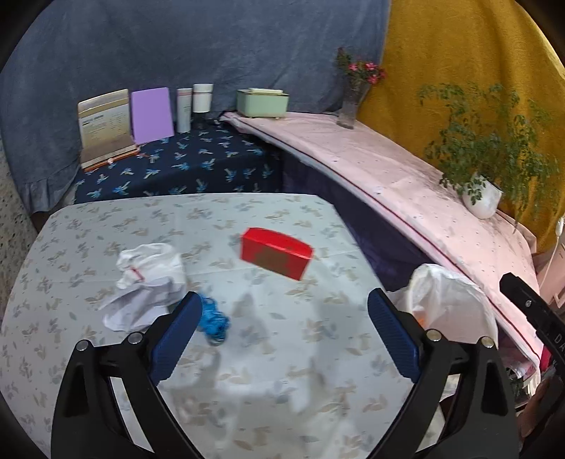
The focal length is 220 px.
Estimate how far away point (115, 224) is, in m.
0.308
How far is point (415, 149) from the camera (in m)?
0.901
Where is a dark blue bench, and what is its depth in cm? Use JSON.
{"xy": [176, 169], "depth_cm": 53.2}
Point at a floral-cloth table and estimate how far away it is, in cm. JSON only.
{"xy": [247, 353], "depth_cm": 20.5}
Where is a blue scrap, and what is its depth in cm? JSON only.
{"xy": [213, 319], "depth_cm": 19.8}
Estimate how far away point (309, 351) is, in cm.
21.7
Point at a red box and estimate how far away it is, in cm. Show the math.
Position in the image: (275, 251)
Opposite edges: (241, 239), (308, 263)
Size in the image = sqrt((308 - 241)**2 + (263 - 239)**2) = 71 px
Real size ~ 9.0 cm
Depth = focal length * real size / size in the image = 220 * 9.0 / 71 = 27.9 cm
